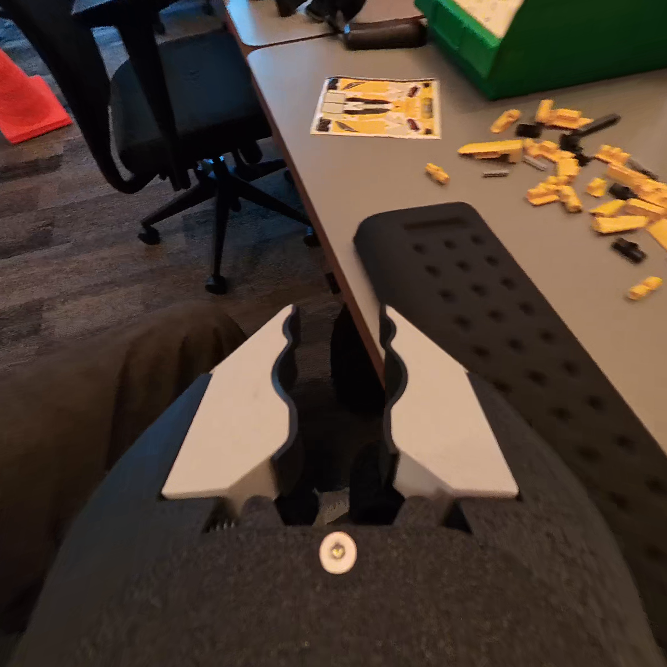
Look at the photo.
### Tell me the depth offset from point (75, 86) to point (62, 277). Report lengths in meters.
Point (62, 277) sits 0.549m further back.

